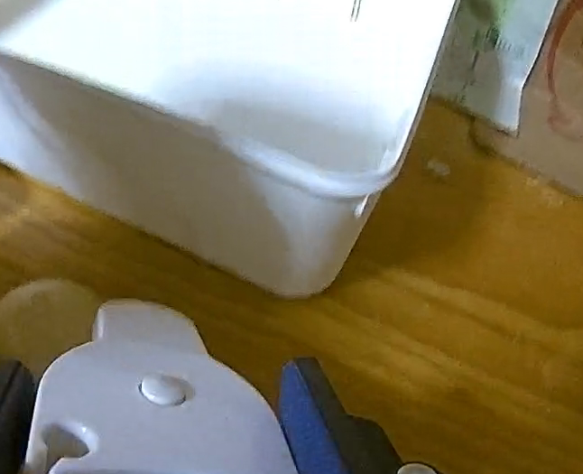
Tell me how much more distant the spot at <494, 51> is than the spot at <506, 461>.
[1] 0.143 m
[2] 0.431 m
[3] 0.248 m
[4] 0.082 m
1
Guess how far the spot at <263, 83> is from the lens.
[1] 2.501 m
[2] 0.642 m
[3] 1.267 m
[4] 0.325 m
4
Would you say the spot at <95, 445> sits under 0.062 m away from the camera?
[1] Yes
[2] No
2
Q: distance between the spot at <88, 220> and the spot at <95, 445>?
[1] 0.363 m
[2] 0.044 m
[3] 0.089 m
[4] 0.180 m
4
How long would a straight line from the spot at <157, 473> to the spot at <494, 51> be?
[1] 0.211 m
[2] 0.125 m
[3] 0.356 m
3
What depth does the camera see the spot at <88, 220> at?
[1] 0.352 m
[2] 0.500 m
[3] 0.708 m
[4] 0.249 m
4
